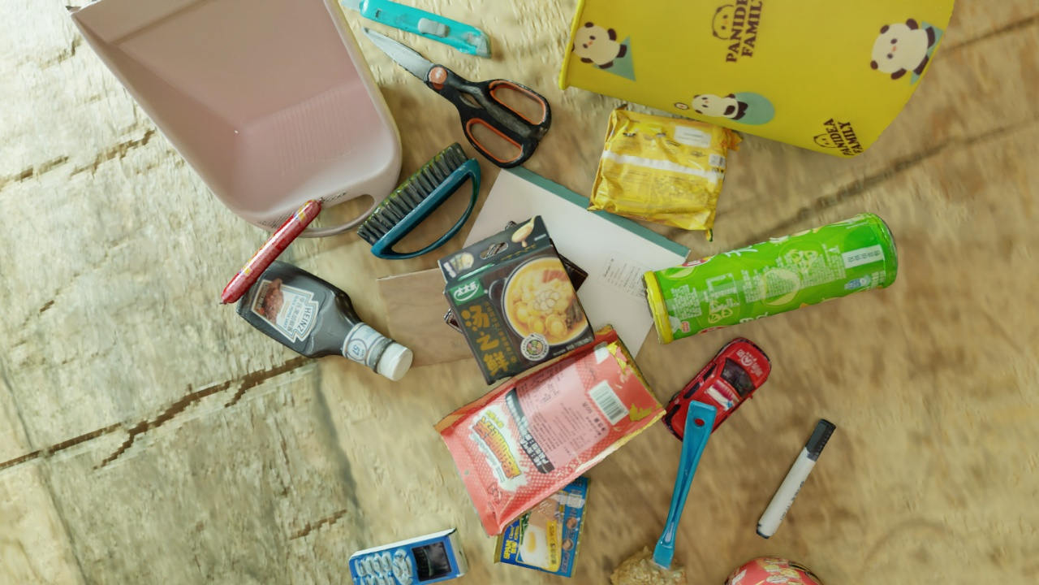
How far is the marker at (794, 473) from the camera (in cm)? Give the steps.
Edge pixels: (828, 420), (760, 536)
Real span parallel to the image plane ≈ 13.0 cm
Span in the image = √((828 − 760)² + (536 − 420)²) = 134 px
Focal length ≈ 740 px
Distance from the camera = focal length × real span ÷ span in the image = 740 × 13.0 ÷ 134 = 71.8 cm
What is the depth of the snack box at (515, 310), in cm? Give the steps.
Edge pixels: (484, 238), (540, 363)
Real span parallel to the image plane ≈ 13.0 cm
Span in the image = √((540 − 484)² + (363 − 238)²) = 137 px
Distance from the camera = focal length × real span ÷ span in the image = 740 × 13.0 ÷ 137 = 70.2 cm
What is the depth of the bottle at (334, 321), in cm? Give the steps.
Edge pixels: (254, 283), (406, 372)
Real span parallel to the image plane ≈ 18.4 cm
Span in the image = √((406 − 254)² + (372 − 283)²) = 176 px
Distance from the camera = focal length × real span ÷ span in the image = 740 × 18.4 ÷ 176 = 77.4 cm
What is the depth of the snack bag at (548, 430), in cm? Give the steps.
Edge pixels: (463, 480), (641, 373)
Real span parallel to the image plane ≈ 19.9 cm
Span in the image = √((641 − 463)² + (480 − 373)²) = 208 px
Distance from the camera = focal length × real span ÷ span in the image = 740 × 19.9 ÷ 208 = 70.8 cm
